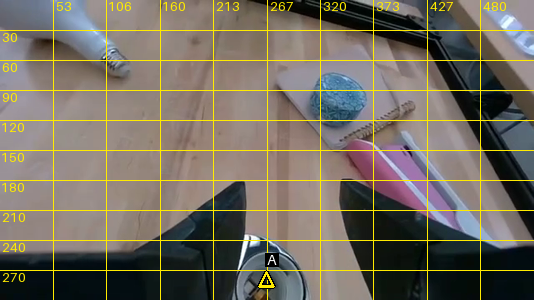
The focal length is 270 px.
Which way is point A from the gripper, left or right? left
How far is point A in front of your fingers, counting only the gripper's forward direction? roughly 7.2 cm
